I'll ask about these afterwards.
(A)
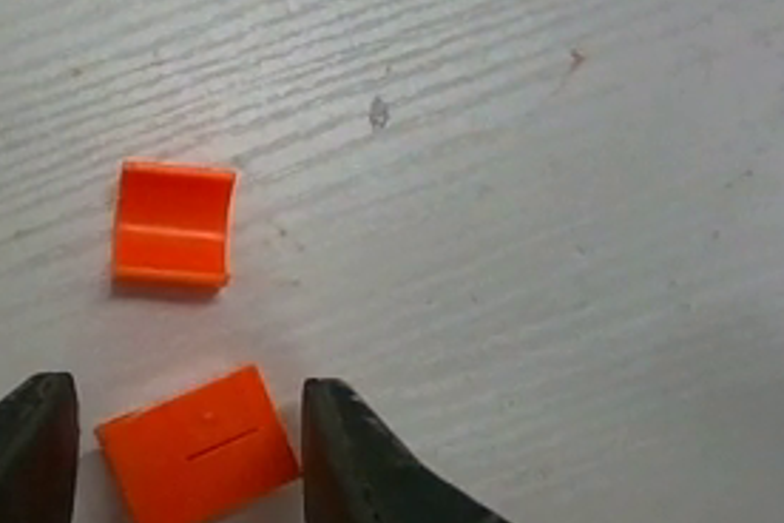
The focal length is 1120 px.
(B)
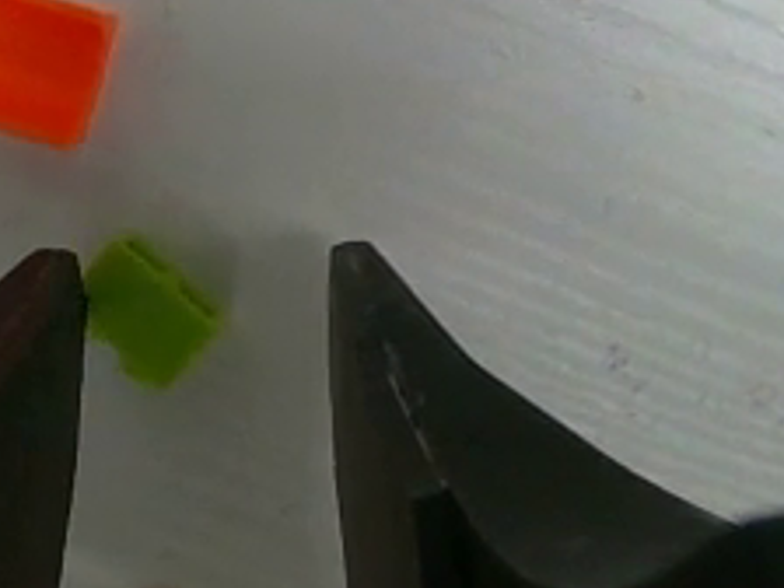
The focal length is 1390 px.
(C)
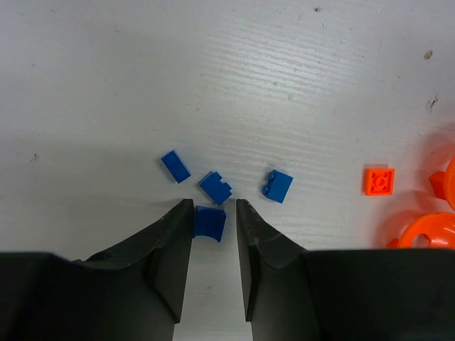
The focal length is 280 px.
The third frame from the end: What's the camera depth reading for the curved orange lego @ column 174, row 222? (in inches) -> about 6.1 inches
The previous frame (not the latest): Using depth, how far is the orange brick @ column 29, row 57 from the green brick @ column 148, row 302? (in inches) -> about 1.2 inches
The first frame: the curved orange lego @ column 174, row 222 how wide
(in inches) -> about 0.6 inches
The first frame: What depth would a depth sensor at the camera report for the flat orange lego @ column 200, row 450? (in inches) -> about 6.0 inches
